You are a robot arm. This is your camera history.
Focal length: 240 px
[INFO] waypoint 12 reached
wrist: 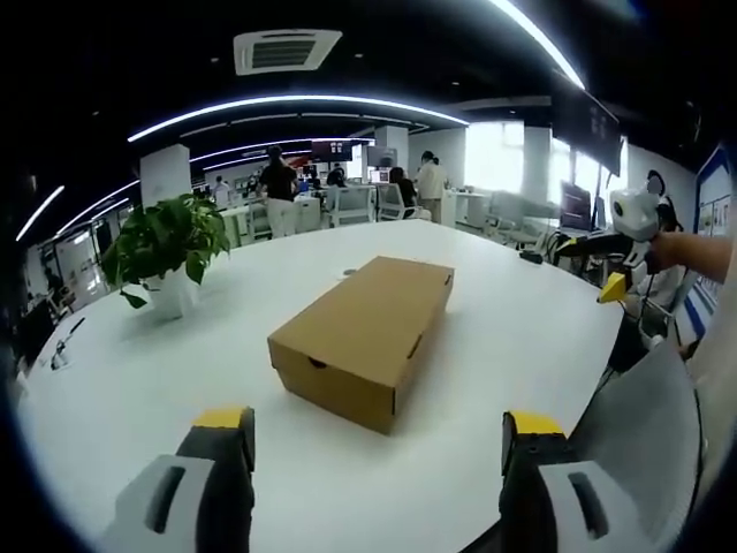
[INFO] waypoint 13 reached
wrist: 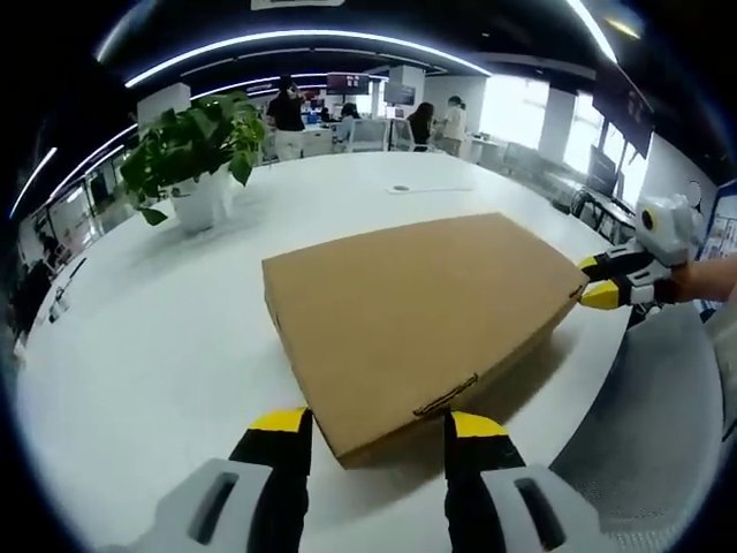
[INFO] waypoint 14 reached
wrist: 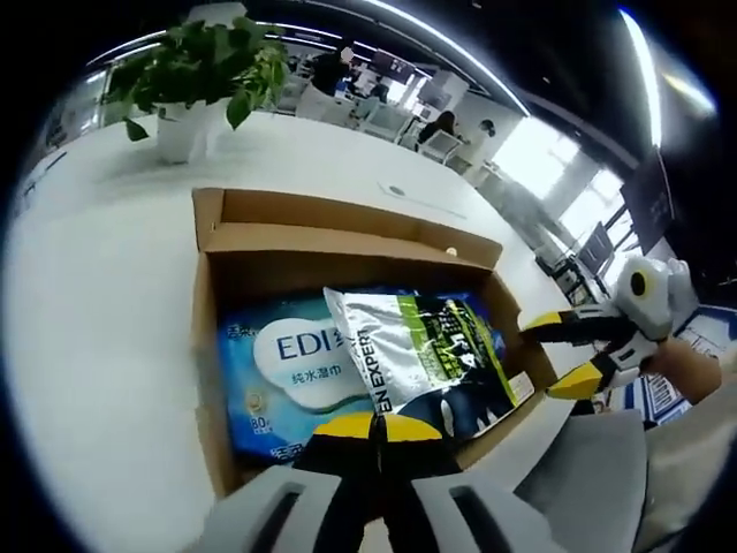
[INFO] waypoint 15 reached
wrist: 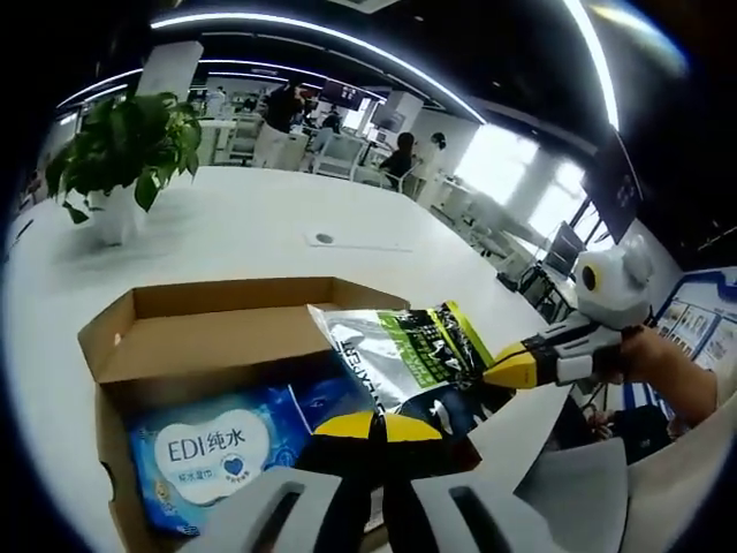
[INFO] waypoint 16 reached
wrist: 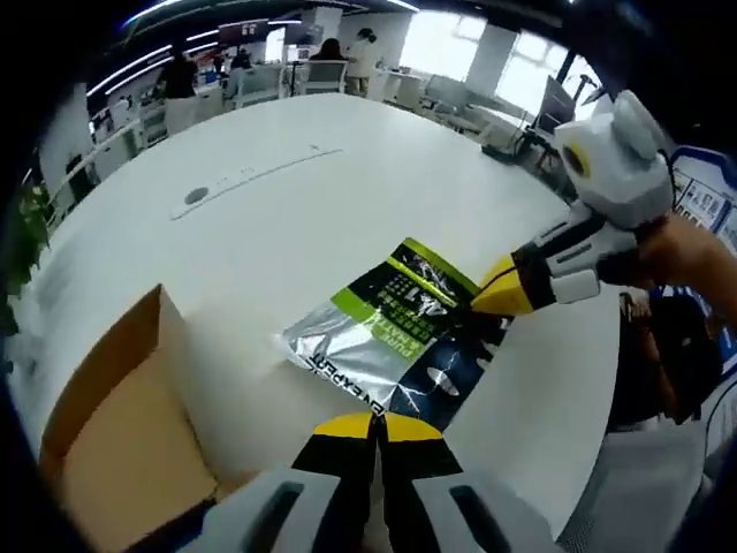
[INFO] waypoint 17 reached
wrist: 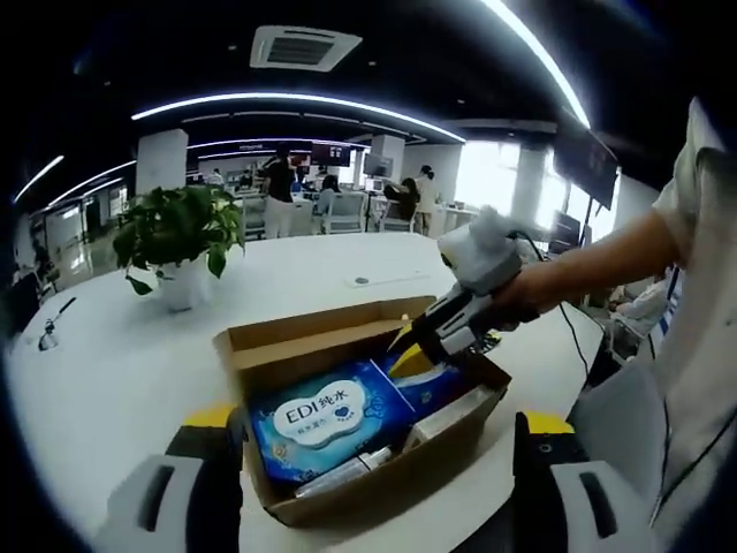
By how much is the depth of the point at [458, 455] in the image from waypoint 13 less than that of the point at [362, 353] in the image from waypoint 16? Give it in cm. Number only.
7.8
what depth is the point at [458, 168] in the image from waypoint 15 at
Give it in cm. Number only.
456.0
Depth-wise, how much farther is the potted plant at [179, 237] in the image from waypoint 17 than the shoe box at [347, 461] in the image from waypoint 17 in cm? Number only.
13.3
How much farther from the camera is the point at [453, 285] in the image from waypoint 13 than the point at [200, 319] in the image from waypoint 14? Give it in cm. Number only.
7.2
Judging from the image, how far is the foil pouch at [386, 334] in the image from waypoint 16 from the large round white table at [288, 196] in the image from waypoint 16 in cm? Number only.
22.0
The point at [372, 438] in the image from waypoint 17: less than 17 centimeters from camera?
no
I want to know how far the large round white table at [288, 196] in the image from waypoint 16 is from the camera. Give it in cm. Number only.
26.7
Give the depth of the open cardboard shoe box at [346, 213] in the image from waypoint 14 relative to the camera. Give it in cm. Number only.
30.8
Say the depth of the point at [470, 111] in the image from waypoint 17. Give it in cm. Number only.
320.8
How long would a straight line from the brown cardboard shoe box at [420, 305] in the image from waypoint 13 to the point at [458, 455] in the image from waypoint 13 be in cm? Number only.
9.4
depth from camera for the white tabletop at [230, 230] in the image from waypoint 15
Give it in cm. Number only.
41.7
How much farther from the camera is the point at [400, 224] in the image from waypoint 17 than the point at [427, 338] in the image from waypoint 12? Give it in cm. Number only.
279.2
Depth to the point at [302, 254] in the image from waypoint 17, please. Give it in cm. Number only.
86.6
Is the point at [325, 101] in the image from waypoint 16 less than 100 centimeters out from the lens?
yes
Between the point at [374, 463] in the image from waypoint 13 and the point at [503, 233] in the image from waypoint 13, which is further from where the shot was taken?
point at [503, 233] in the image from waypoint 13
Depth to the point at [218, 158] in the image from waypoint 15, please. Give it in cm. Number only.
212.9
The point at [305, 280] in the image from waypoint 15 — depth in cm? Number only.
33.2
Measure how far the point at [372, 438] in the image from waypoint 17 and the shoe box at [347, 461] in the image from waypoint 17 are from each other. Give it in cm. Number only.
3.7
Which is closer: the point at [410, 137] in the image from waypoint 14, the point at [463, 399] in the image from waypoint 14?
point at [463, 399] in the image from waypoint 14
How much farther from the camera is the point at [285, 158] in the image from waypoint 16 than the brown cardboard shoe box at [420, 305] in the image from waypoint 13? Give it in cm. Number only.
17.5
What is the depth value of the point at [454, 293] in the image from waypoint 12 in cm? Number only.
54.4
